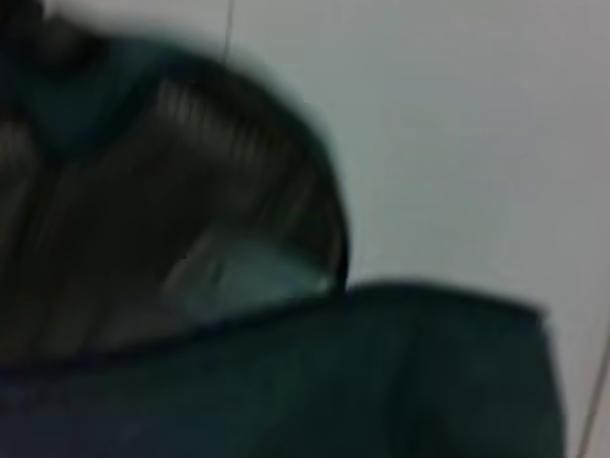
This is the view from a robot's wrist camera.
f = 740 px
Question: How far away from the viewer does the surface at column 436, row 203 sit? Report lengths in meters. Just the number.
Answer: 0.428

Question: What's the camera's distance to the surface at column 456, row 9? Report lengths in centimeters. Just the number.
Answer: 41.1

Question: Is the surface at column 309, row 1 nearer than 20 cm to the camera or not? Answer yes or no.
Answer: No.

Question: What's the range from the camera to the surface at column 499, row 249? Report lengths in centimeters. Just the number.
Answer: 40.0

